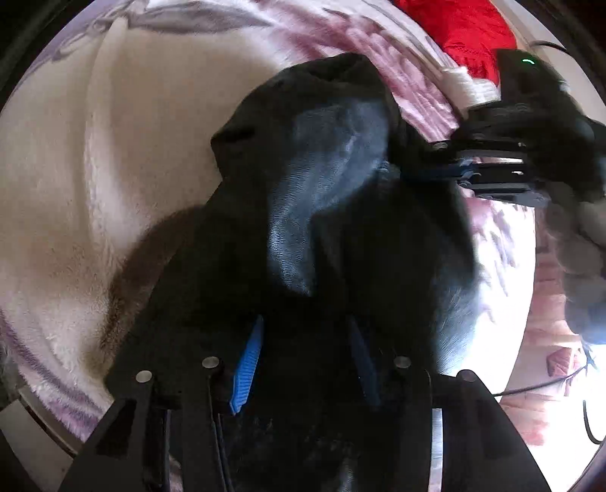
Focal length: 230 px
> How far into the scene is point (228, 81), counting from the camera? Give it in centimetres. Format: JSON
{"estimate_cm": 16}
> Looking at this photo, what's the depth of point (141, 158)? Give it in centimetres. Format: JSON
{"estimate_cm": 13}
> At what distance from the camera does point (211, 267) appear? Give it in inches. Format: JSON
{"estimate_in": 4}
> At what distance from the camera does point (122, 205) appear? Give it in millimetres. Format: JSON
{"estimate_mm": 129}
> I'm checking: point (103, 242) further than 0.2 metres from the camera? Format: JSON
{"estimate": false}
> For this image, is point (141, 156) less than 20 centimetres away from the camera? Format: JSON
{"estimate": true}
